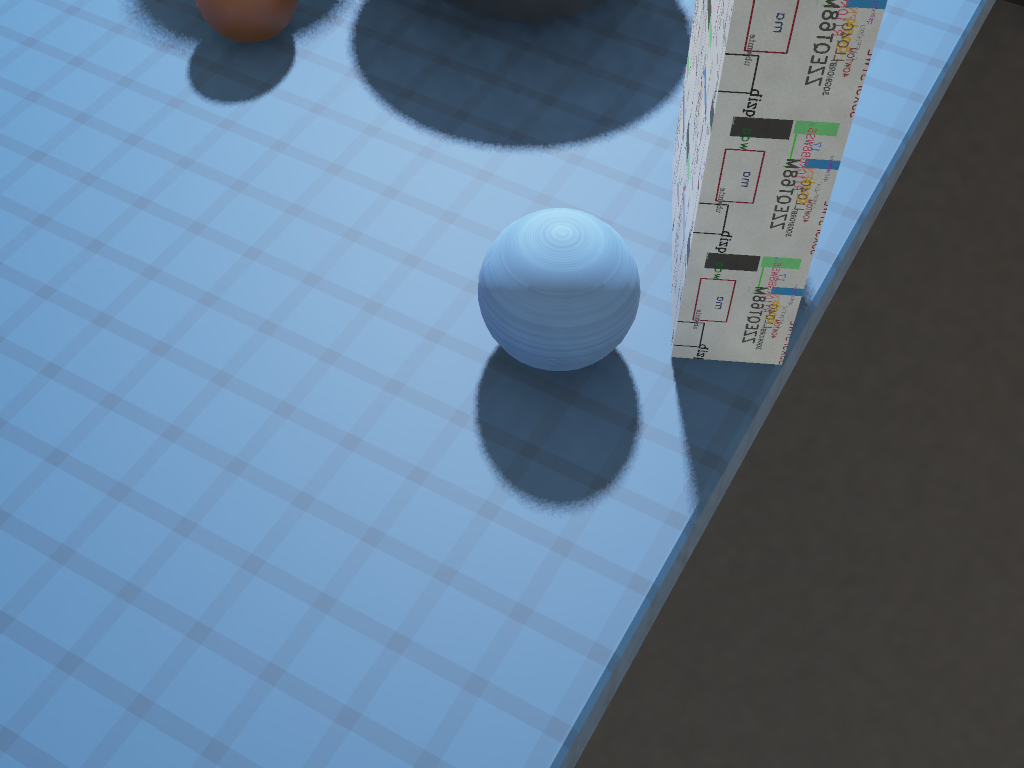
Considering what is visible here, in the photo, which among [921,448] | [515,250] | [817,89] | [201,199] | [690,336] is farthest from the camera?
[921,448]

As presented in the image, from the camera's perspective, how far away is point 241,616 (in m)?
0.363

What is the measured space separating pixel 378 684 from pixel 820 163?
19.2 centimetres

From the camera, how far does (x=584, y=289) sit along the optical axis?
38.2cm

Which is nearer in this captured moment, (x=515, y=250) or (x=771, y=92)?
(x=771, y=92)

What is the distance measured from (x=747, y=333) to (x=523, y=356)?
75 mm

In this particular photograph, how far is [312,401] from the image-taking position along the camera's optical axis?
41.1 centimetres

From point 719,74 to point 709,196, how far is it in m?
0.042

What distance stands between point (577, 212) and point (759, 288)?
62 mm

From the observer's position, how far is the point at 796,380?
1277 mm

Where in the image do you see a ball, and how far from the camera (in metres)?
(559, 289), 0.381 metres

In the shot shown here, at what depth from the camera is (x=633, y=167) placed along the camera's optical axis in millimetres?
482

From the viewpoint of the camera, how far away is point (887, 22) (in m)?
0.540

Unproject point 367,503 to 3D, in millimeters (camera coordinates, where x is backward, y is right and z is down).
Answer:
(-387, -45, 37)

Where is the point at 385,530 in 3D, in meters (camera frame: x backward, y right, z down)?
(-0.382, -0.039, 0.045)

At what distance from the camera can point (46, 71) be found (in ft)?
1.687

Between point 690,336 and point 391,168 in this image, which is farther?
point 391,168

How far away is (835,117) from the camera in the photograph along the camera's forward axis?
0.338 meters
